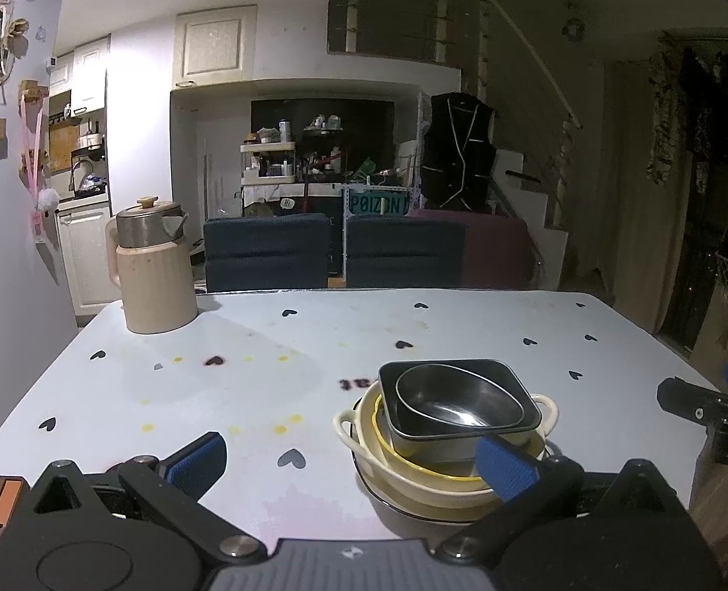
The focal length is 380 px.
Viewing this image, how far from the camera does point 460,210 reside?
220.0 centimetres

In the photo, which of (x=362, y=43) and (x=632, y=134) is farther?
(x=632, y=134)

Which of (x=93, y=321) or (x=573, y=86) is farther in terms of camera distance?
(x=573, y=86)

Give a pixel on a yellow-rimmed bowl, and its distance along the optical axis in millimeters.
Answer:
(406, 457), 279 millimeters

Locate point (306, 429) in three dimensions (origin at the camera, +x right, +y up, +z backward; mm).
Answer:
(-65, -149, -401)

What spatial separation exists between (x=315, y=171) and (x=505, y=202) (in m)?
1.187

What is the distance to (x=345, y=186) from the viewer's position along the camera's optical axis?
86.42 inches

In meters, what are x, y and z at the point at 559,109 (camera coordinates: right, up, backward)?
(1.316, 1.306, -2.110)

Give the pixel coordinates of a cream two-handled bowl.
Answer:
(352, 427)

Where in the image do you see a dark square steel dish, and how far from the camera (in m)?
(515, 378), 0.337 m

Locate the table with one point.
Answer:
(251, 342)

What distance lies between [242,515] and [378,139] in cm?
250.7

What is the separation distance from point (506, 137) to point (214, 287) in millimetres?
1948

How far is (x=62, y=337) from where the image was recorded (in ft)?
3.160

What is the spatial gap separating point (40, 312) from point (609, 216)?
3.512 meters

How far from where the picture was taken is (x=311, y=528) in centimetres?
27.8

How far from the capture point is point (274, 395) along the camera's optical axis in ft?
1.506

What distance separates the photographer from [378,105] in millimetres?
2368

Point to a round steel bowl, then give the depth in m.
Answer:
(459,401), 0.350 m

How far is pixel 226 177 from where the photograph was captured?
8.023 ft

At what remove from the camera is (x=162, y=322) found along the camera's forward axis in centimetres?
59.5
